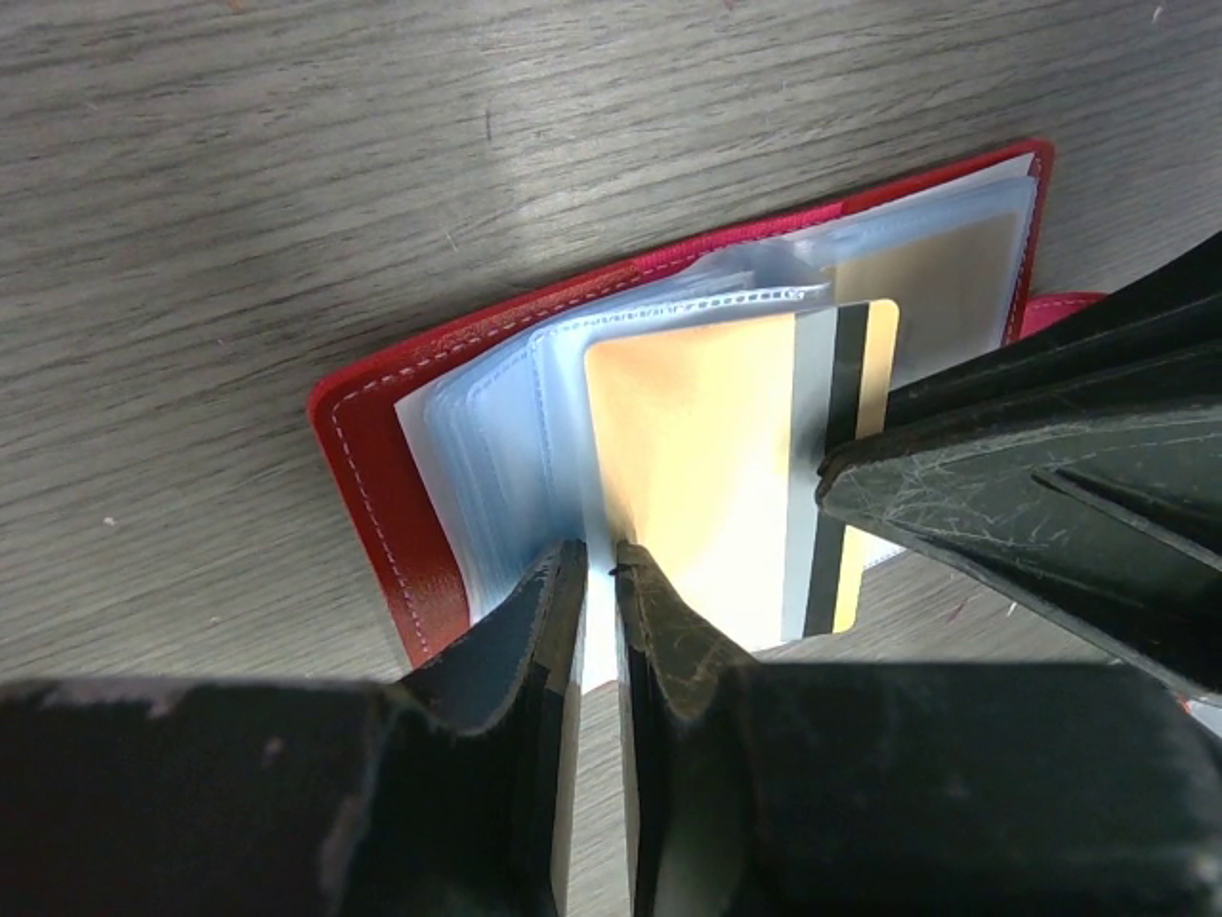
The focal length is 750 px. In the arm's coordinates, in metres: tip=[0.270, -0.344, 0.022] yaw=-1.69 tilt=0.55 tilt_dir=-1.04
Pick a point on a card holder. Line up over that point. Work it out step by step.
Card holder: at (373, 497)
Going straight down, the gripper lands at: (576, 529)
Gap right in the image ≈ -0.039 m
Gap up in the image ≈ 0.022 m
Image right, in the arm's axes = (cos(yaw), sin(yaw)) = (cos(-1.69), sin(-1.69)) = (-0.119, -0.993)
Image up, in the arm's axes = (-sin(yaw), cos(yaw)) = (0.993, -0.119)
Move = gap right * image right + gap up * image up = -0.039 * (-0.119, -0.993) + 0.022 * (0.993, -0.119) = (0.026, 0.036) m
New position = tip + move = (0.270, -0.344) + (0.026, 0.036) = (0.296, -0.308) m
Distance to move = sqrt(0.026^2 + 0.036^2) = 0.044 m
Lined up before the move (within 0.02 m)? 0.044 >= 0.02, so no
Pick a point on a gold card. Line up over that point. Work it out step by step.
Gold card: at (699, 449)
Going straight down, the gripper lands at: (576, 529)
Gap right in the image ≈ 0.018 m
Gap up in the image ≈ 0.023 m
Image right, in the arm's axes = (cos(yaw), sin(yaw)) = (cos(-1.69), sin(-1.69)) = (-0.119, -0.993)
Image up, in the arm's axes = (-sin(yaw), cos(yaw)) = (0.993, -0.119)
Move = gap right * image right + gap up * image up = 0.018 * (-0.119, -0.993) + 0.023 * (0.993, -0.119) = (0.021, -0.021) m
New position = tip + move = (0.270, -0.344) + (0.021, -0.021) = (0.291, -0.365) m
Distance to move = sqrt(0.021^2 + (-0.021)^2) = 0.030 m
Lined up before the move (within 0.02 m)? 0.030 >= 0.02, so no
